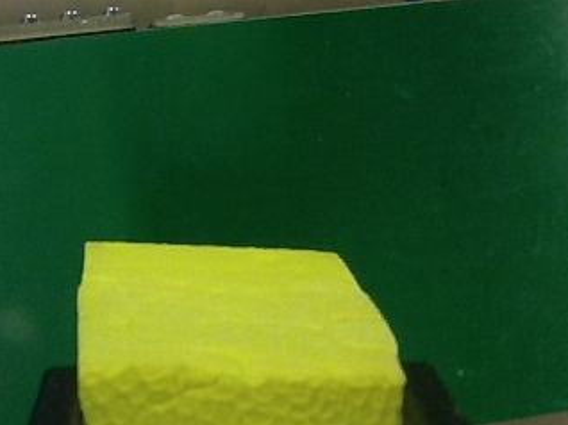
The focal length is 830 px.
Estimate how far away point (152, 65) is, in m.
0.28
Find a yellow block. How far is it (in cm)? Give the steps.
Location: (243, 379)
Edges: (81, 391), (402, 391)
Apparent span = 402 - 81 = 321 px
Real span ~ 5.6 cm
Depth = focal length * real span / apparent span = 830 * 5.6 / 321 = 14.5 cm
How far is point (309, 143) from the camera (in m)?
0.28
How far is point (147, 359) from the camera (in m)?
0.15
